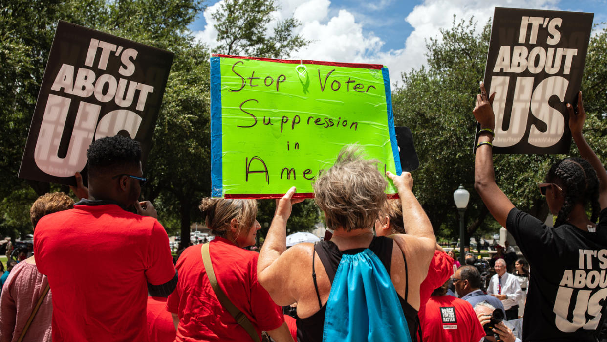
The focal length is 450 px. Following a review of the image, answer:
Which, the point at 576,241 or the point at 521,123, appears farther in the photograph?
the point at 521,123

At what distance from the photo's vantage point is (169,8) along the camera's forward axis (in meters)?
19.1

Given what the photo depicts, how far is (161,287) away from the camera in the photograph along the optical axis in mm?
2412

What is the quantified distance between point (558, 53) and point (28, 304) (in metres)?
3.96

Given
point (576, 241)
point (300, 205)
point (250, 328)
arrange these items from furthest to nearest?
1. point (300, 205)
2. point (250, 328)
3. point (576, 241)

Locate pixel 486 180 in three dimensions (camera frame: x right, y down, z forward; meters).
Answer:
(0.96, 0.05, 2.38)

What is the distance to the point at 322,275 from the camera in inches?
74.5

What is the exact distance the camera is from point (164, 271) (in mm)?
2379

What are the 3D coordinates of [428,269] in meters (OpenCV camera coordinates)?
(0.57, 0.45, 2.07)

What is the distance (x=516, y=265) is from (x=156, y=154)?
437 inches

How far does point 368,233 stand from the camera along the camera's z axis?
6.56 ft

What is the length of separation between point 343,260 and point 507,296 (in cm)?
665

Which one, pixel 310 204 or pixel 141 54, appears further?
pixel 310 204

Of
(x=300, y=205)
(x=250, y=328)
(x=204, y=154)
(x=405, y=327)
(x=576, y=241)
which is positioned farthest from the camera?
(x=300, y=205)

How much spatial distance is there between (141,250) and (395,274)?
125 cm

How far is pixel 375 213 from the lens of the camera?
1963mm

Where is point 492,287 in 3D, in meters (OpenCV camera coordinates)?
(3.29, 2.03, 7.89)

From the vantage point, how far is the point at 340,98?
2.85 metres

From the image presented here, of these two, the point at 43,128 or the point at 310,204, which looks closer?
the point at 43,128

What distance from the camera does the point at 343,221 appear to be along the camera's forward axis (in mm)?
1955

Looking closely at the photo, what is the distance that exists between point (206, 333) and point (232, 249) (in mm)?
529

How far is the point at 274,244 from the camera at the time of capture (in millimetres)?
2100

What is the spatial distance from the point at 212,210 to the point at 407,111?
18.4 m
